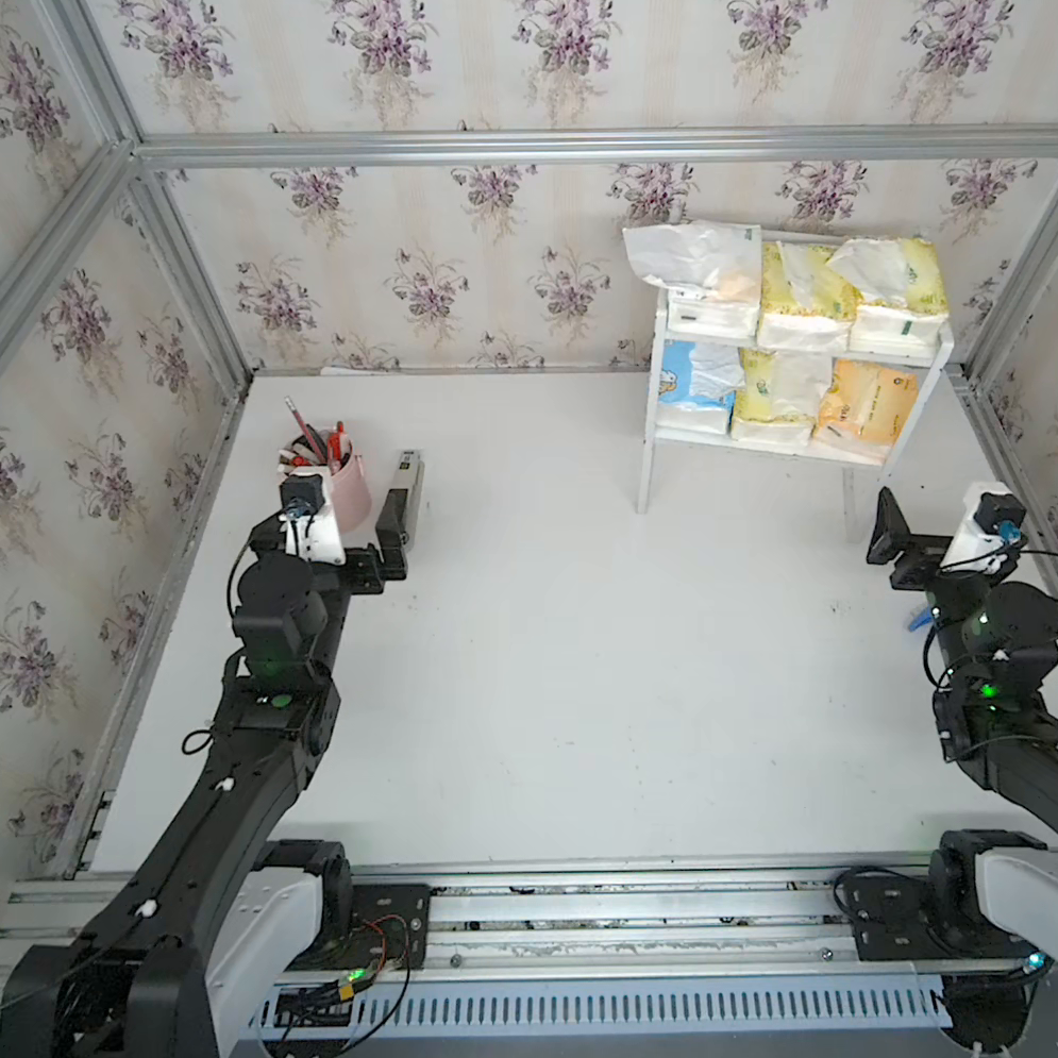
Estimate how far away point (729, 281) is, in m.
0.783
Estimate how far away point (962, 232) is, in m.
1.093
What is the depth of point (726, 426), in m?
0.919
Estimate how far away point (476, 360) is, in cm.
124.6
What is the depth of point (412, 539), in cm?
102.7
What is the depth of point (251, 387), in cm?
122.0
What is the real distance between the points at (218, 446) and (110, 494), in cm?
25.6
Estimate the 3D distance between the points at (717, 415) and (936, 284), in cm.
26.7
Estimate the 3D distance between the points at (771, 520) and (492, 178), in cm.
58.9
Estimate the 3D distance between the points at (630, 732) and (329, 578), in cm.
38.2
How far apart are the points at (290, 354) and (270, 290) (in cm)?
12.5
